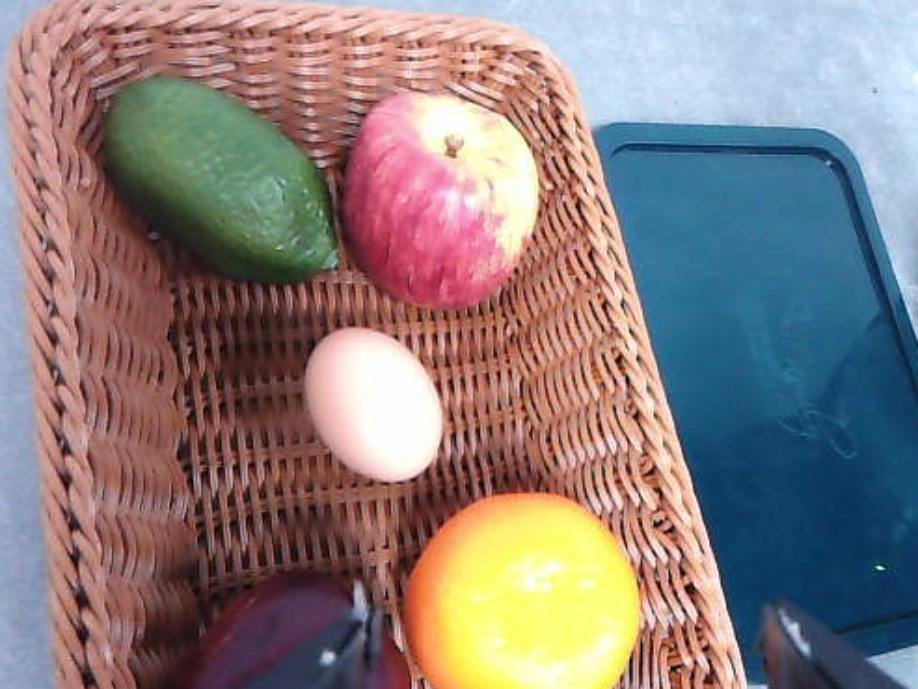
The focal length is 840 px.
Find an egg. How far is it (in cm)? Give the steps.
Location: (375, 408)
Endpoints: (316, 346), (431, 460)
Size in the image = √((431 − 316)² + (460 − 346)²) = 162 px
Real size ≈ 5.6 cm
Distance = focal length × real size / size in the image = 840 × 5.6 / 162 = 29.0 cm
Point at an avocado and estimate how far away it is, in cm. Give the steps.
Location: (213, 175)
Endpoints: (181, 244), (267, 120)
Size in the image = √((267 − 181)² + (244 − 120)²) = 151 px
Real size ≈ 5.2 cm
Distance = focal length × real size / size in the image = 840 × 5.2 / 151 = 28.9 cm
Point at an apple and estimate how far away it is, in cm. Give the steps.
Location: (440, 177)
Endpoints: (411, 302), (466, 101)
Size in the image = √((466 − 411)² + (302 − 101)²) = 208 px
Real size ≈ 7.6 cm
Distance = focal length × real size / size in the image = 840 × 7.6 / 208 = 30.7 cm
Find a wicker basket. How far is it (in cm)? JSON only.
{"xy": [189, 475], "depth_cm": 29.5}
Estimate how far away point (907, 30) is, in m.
0.537
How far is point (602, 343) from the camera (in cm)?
32.3
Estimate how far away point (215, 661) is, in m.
0.234
